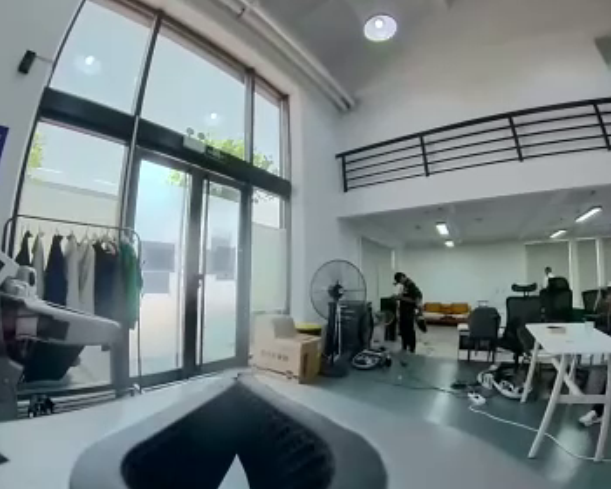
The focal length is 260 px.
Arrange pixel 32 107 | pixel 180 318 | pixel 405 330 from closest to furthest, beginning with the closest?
pixel 32 107
pixel 180 318
pixel 405 330

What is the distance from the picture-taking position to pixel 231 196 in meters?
3.187

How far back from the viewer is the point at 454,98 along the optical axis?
13.481 ft

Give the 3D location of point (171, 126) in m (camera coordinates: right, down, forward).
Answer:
(-1.414, -1.326, 2.501)

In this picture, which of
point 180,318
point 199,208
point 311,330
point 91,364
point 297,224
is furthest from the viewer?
point 297,224

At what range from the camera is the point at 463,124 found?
3.997 metres

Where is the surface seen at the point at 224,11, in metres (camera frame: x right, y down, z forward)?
(-0.930, -3.227, 2.815)

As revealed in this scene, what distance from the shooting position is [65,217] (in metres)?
1.590

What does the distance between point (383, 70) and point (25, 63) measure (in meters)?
5.615

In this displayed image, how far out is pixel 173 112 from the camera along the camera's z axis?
8.293 ft

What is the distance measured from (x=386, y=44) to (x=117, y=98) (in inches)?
203.53

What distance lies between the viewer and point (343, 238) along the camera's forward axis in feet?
16.928

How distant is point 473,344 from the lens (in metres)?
3.562

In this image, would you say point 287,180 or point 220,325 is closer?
point 220,325

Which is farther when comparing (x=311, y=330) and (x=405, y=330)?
(x=405, y=330)

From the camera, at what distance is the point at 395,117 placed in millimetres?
4679

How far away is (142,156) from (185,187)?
22.94 inches

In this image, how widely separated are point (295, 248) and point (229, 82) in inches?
104.83

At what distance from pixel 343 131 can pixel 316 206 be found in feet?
6.560

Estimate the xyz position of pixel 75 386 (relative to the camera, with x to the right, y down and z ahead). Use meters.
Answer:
(-1.822, 1.209, 1.476)

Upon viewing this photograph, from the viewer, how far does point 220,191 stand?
9.967 ft

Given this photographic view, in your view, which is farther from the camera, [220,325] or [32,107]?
[220,325]

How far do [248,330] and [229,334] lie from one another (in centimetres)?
27.5
